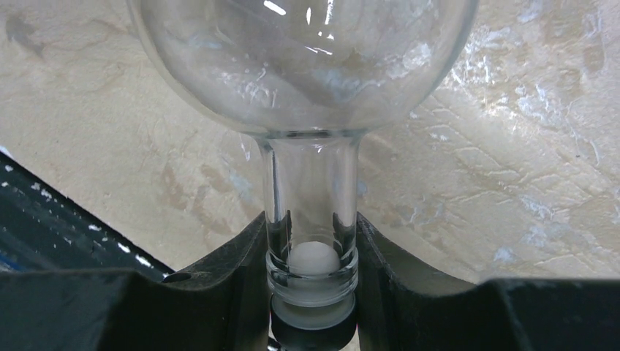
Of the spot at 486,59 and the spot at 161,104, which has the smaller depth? spot at 486,59
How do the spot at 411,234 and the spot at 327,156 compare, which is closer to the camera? spot at 327,156
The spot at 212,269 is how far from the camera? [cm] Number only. 8.1
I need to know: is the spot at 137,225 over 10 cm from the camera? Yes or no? Yes
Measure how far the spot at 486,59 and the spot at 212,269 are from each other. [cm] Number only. 12.9
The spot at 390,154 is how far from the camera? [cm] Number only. 14.6
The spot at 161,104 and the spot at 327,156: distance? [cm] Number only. 10.0
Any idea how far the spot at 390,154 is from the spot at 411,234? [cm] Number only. 4.2
